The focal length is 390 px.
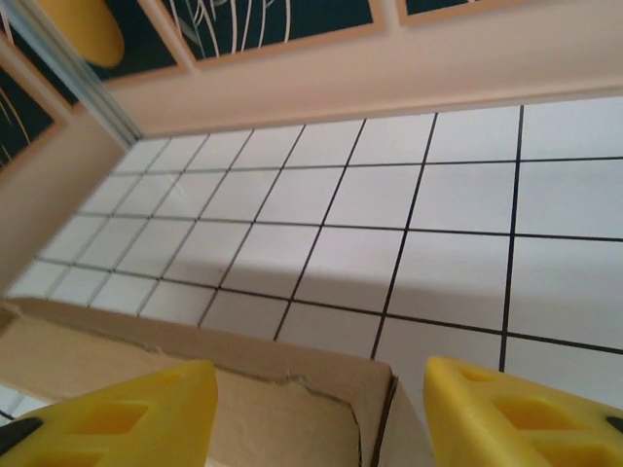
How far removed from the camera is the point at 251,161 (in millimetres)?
588

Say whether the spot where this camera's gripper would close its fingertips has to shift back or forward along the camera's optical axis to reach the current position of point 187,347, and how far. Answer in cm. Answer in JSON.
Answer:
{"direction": "forward", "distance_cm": 10.6}

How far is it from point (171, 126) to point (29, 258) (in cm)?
35.1

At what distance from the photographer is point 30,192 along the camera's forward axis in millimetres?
675

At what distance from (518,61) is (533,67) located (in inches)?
0.78

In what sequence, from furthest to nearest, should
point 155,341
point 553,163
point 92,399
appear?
point 553,163
point 155,341
point 92,399

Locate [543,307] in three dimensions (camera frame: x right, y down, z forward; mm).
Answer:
(186, 56, 305)

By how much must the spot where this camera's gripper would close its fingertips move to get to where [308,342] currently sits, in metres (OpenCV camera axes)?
(-0.005, 0.064, 0.268)

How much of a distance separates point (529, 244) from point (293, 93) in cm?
41.8

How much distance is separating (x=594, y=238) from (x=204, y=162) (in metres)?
0.536

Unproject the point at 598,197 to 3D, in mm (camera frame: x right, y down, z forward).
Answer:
(261, -36, 347)

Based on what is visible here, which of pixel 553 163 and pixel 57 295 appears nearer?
pixel 553 163

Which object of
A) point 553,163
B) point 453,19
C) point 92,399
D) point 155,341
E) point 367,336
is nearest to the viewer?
point 92,399

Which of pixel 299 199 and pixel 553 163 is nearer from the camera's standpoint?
pixel 553 163

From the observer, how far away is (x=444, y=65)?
490 mm

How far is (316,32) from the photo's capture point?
517 millimetres

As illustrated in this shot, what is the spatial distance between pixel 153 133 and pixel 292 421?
0.784m

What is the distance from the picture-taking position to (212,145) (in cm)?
66.5

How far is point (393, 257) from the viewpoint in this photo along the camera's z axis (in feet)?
1.268

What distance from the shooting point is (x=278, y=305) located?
0.400 metres

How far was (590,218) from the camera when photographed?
1.107 feet

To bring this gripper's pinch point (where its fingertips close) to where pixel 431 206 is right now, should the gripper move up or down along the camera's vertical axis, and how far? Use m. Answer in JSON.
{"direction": "up", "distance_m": 0.067}

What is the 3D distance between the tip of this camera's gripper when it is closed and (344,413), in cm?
5.6

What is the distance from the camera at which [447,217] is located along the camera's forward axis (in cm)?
39.4

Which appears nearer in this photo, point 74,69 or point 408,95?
point 408,95

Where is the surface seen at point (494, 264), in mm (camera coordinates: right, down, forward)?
(165, 24, 343)

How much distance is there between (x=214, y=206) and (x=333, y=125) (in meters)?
0.212
